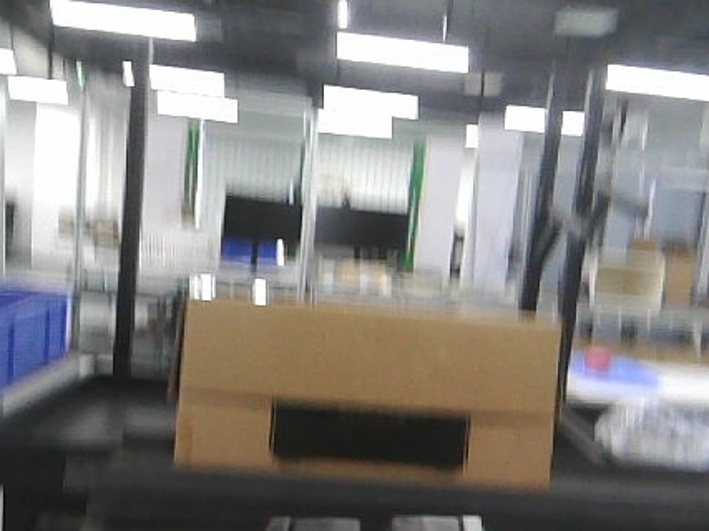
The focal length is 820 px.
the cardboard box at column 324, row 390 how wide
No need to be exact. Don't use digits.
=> Twenty centimetres
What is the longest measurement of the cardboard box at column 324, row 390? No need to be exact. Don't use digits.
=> Forty-four centimetres
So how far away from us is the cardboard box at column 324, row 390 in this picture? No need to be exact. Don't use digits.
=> Ninety-six centimetres
